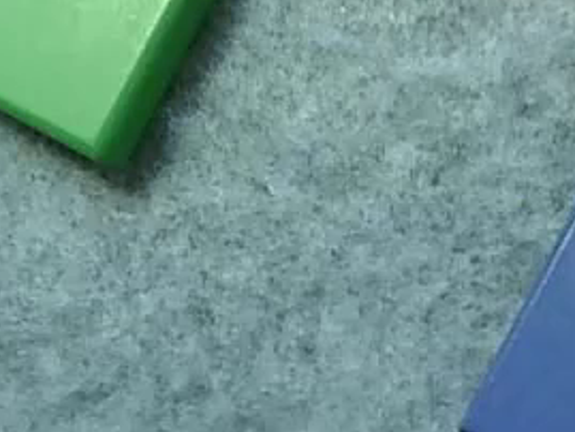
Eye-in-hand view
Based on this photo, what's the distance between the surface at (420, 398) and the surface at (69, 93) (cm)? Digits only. 6.5
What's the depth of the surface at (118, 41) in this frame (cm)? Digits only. 14.3
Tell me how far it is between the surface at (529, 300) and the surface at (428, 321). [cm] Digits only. 1.6
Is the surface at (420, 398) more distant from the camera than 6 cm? Yep.
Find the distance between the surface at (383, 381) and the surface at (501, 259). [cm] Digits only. 2.4
